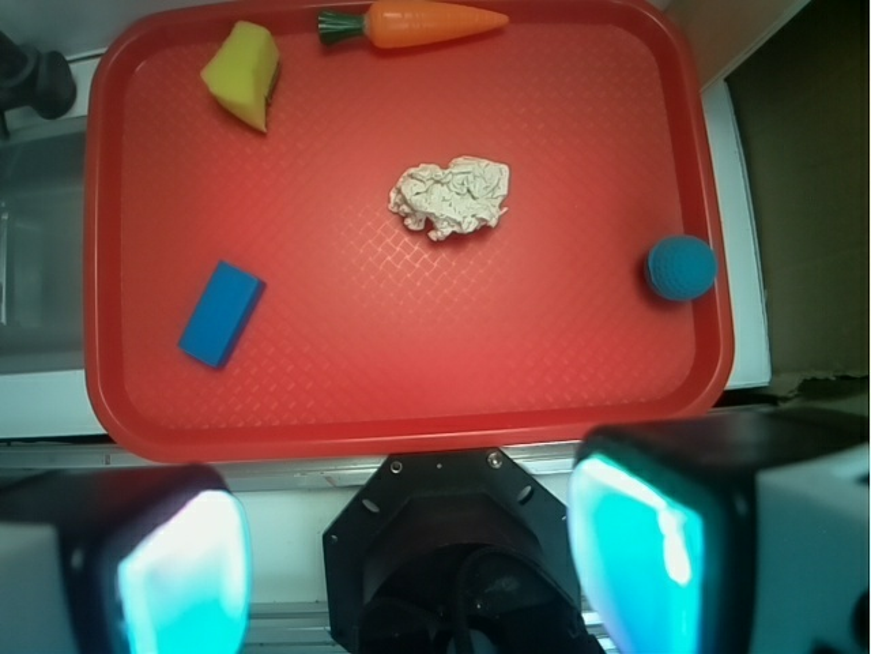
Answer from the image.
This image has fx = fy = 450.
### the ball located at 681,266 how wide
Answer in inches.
1.6

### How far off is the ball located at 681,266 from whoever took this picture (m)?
0.255

